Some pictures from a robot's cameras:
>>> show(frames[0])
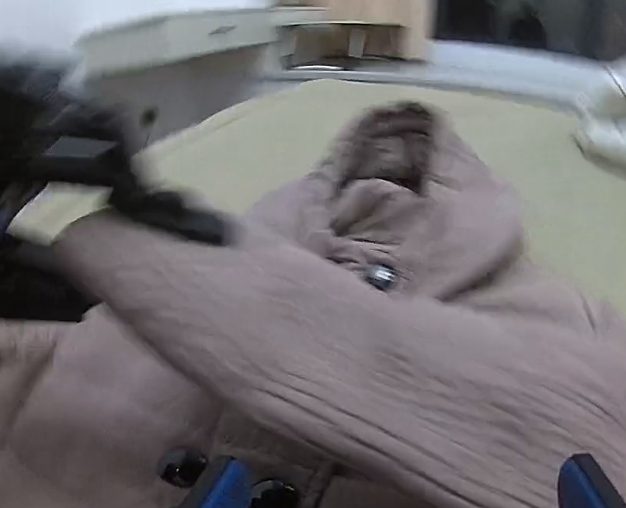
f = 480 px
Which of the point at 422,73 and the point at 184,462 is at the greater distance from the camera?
the point at 422,73
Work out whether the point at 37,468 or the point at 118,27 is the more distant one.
the point at 118,27
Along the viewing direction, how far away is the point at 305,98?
roughly 1.223 m
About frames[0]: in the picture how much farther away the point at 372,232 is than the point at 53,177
roughly 0.248 m
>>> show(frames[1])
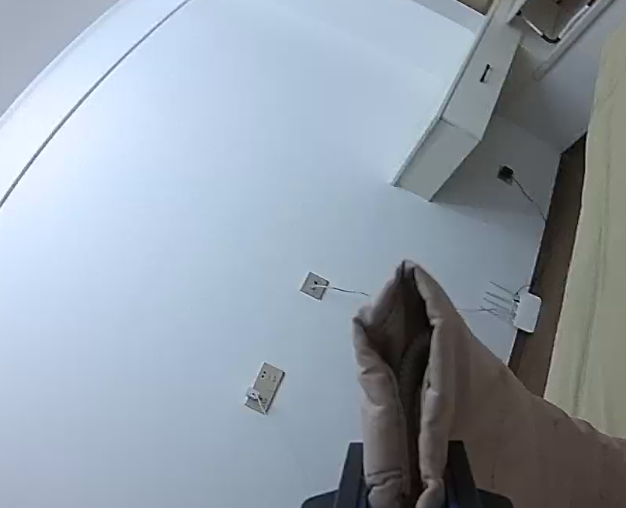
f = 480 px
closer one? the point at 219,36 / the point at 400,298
the point at 400,298
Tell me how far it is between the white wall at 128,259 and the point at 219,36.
roughly 1.184 m
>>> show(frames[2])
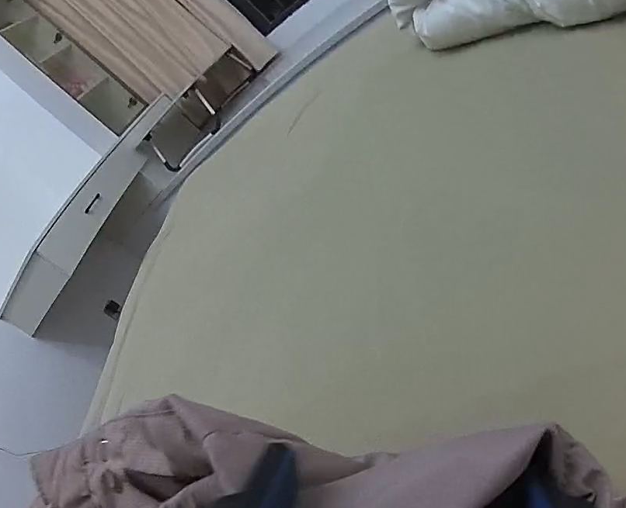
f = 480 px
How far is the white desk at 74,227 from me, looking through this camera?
roughly 1.656 m
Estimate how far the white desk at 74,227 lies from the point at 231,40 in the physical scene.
roughly 1.386 m
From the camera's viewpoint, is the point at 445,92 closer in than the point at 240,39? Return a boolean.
true
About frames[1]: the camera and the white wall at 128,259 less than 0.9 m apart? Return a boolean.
false
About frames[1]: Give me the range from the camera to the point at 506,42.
roughly 1.840 m
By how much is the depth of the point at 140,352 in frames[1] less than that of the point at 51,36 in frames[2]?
0.698 m
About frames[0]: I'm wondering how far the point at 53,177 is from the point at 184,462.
roughly 0.147 m
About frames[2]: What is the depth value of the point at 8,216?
roughly 1.870 m
